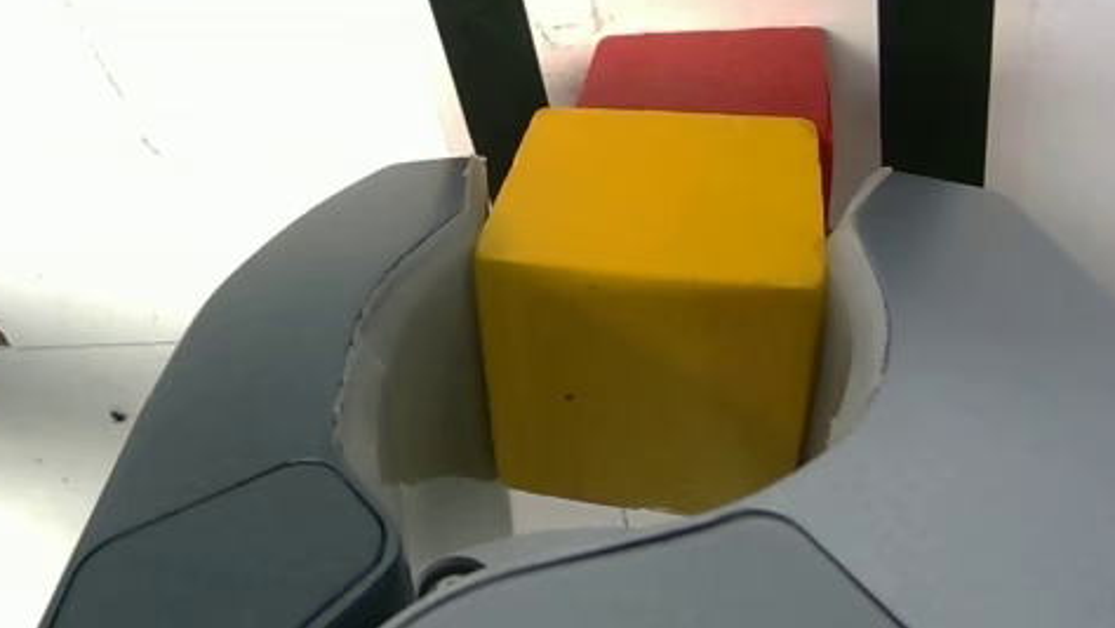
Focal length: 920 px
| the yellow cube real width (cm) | 3.8 |
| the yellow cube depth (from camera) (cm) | 10.1 |
